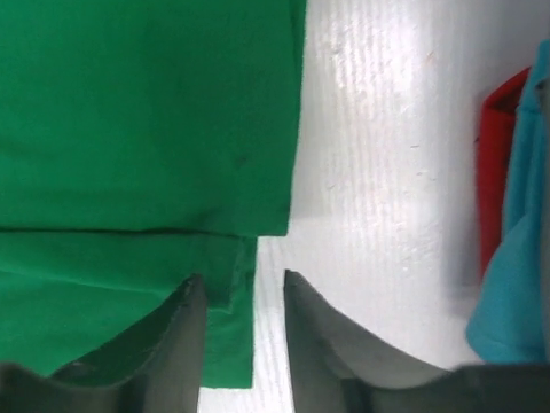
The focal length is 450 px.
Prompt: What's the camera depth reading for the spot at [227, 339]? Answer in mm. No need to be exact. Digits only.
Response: 187

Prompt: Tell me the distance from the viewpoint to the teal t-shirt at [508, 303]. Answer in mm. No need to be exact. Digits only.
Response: 150

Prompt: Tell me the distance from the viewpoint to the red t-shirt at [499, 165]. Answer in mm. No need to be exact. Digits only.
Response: 156

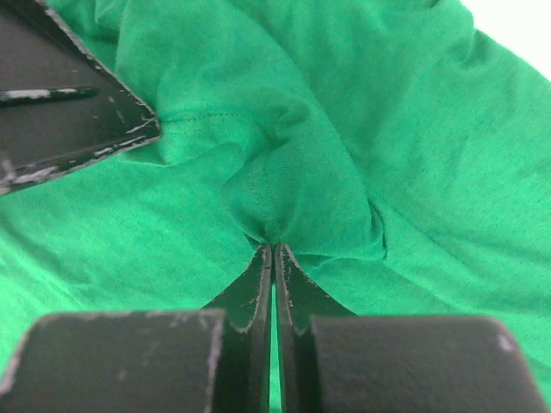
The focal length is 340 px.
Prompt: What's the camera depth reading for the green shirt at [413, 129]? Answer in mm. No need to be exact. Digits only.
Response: 173

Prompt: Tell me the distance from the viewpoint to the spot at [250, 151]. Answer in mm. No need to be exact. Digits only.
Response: 160

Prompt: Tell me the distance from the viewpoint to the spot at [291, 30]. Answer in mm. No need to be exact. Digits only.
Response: 166

